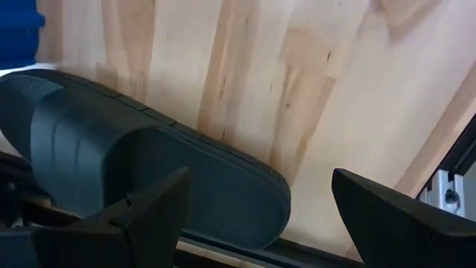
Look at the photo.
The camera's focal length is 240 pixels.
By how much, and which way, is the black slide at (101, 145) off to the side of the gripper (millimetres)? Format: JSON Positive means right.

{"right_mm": -98}

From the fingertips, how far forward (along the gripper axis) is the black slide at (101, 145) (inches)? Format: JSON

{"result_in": 1.7}

